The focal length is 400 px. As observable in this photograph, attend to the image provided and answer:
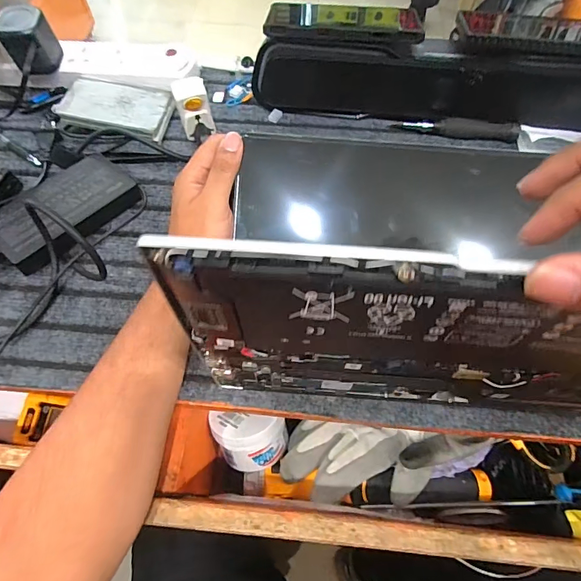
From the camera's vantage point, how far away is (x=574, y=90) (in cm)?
46.7

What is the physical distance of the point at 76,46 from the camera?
0.509m

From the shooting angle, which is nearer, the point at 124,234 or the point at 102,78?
the point at 124,234

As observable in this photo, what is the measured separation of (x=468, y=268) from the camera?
0.491ft

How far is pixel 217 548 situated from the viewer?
0.440m

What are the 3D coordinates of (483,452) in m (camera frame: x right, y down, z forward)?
(0.206, 0.173, 0.435)

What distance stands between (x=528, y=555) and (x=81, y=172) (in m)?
0.519

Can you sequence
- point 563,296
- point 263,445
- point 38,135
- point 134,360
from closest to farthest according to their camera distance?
point 563,296
point 134,360
point 263,445
point 38,135

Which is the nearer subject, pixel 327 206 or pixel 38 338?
pixel 38 338

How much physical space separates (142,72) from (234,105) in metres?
0.122

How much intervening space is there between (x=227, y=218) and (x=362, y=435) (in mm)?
265

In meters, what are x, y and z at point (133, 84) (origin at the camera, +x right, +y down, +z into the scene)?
(-0.195, -0.256, 0.496)

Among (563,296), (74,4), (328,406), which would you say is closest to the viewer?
(563,296)

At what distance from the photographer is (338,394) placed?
1.044ft

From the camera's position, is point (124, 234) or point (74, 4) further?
point (74, 4)

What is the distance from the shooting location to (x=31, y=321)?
1.205 feet

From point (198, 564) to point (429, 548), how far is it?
26.3 centimetres

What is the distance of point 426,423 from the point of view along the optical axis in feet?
1.087

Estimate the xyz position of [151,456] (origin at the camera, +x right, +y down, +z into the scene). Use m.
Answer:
(-0.102, 0.122, 0.299)

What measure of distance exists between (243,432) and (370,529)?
0.491ft

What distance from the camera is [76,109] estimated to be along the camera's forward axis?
45.9cm

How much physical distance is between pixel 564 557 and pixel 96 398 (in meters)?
0.352

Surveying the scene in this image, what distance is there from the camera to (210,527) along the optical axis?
11.97 inches
